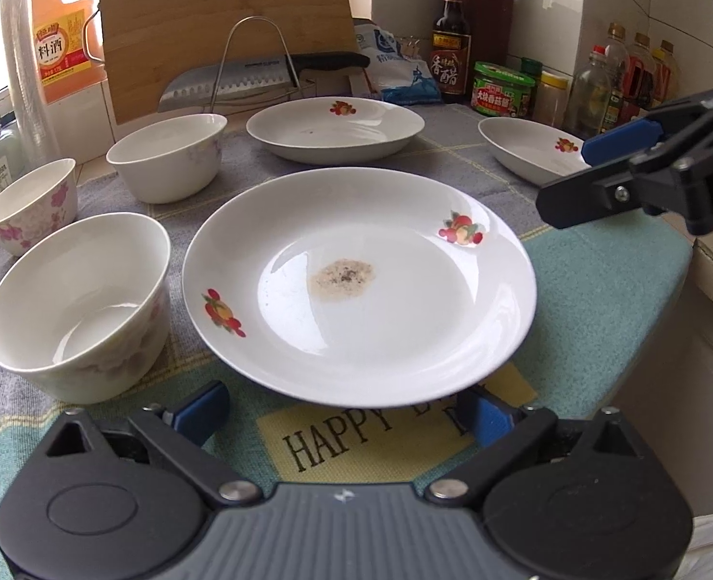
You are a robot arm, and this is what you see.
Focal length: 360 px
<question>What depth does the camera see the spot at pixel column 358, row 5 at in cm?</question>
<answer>Roughly 48.8 cm from the viewpoint.</answer>
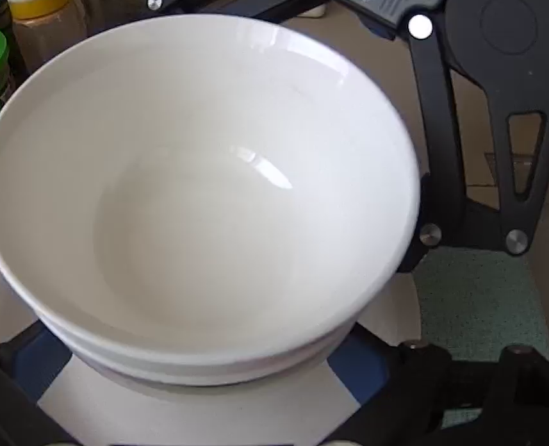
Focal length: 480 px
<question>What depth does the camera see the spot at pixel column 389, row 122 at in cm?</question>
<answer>Roughly 12.7 cm from the viewpoint.</answer>
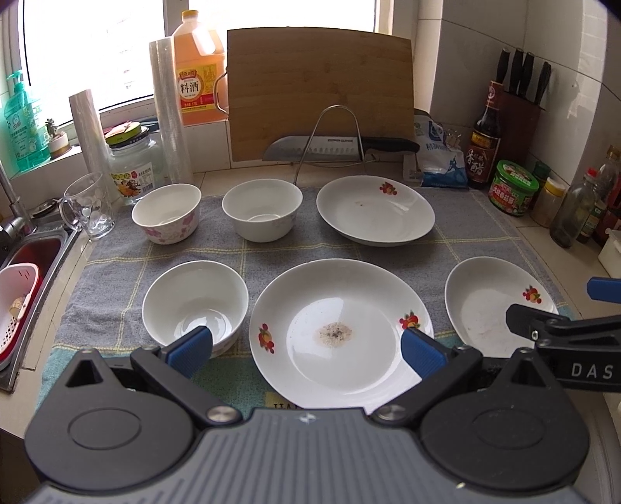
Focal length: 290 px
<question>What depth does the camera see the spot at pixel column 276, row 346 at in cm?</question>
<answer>Roughly 27.4 cm from the viewpoint.</answer>
